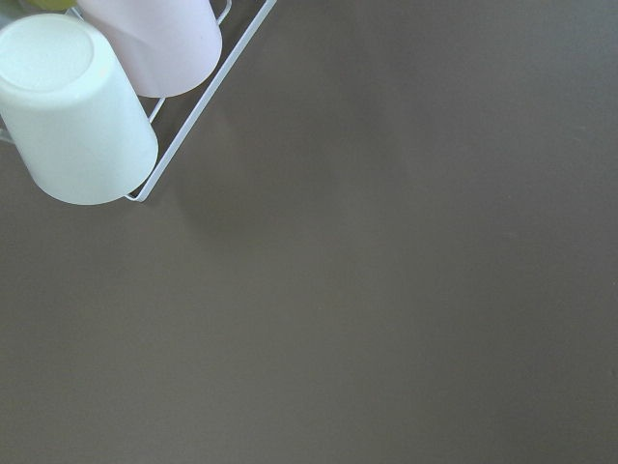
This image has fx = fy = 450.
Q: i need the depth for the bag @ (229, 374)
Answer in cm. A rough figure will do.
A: No bag in view, so I can't say.
Q: depth of the cup rack @ (204, 101)
Answer in cm. A rough figure will do.
A: Approximately 36 cm
Q: Estimate the camera's range to the surface at (545, 44). Answer in cm. A rough figure will do.
A: Approximately 36 cm
